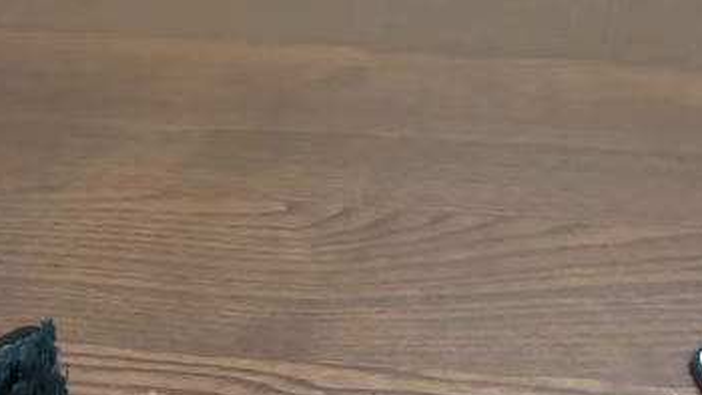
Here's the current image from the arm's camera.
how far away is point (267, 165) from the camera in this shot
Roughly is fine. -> 45 cm
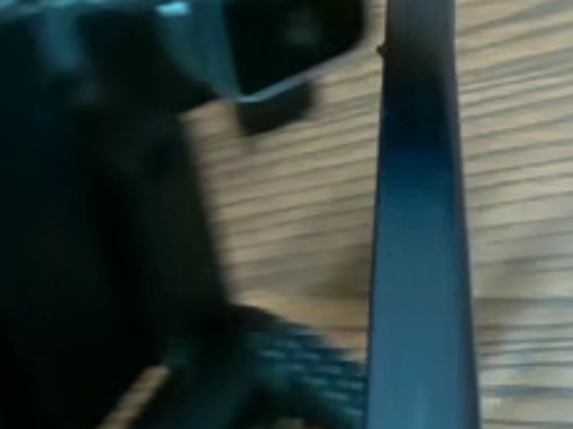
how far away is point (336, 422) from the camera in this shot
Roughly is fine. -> 17 cm
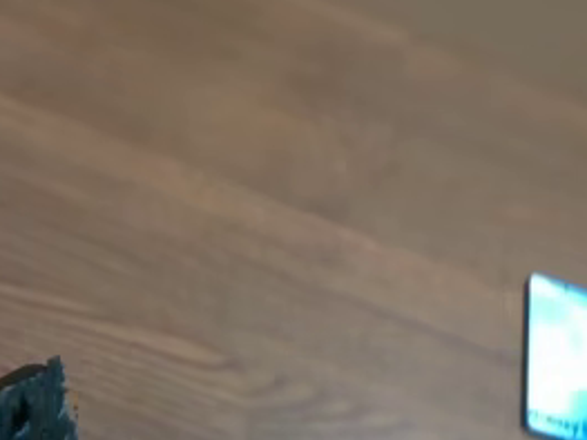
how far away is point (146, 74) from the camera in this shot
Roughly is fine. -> 73 cm
